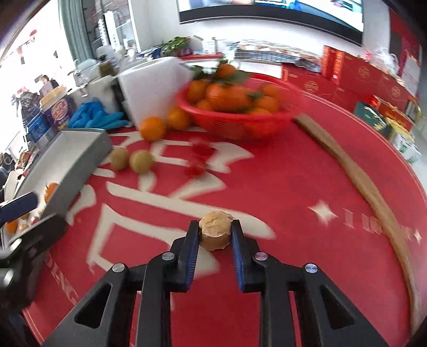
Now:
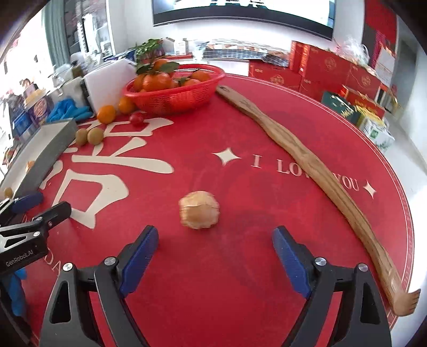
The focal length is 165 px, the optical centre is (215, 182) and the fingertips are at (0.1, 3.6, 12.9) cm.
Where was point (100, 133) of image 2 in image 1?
[147, 157]
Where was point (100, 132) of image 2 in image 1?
[147, 157]
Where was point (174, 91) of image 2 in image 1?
[260, 119]
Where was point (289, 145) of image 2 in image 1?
[373, 198]
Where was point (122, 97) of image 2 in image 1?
[174, 107]
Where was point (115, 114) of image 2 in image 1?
[164, 130]
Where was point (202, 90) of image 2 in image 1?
[290, 118]
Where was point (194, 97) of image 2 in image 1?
[279, 126]
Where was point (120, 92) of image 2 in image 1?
[169, 100]
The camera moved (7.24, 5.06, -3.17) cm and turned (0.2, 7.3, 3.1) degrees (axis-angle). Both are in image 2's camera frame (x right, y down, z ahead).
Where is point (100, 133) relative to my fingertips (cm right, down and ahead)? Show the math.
In image 1: (147, 157)
Lens distortion: too large to triangulate
Estimated depth ≈ 18.6 cm
Right of the camera ≈ -16.4 cm
Down from the camera ≈ -7.0 cm
From the fingertips = (right, down, depth) - fingertips = (-16.4, -7.0, 18.6) - (0.1, 3.6, 12.9) = (-16.5, -10.6, 5.7) cm
Would closing now pinch that exact spot? no
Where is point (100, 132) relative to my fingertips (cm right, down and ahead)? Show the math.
In image 1: (147, 157)
Lens distortion: too large to triangulate
Estimated depth ≈ 18.6 cm
Right of the camera ≈ -16.4 cm
Down from the camera ≈ -7.1 cm
From the fingertips = (right, down, depth) - fingertips = (-16.4, -7.1, 18.6) - (0.1, 3.6, 12.9) = (-16.5, -10.7, 5.7) cm
Would closing now pinch that exact spot? no
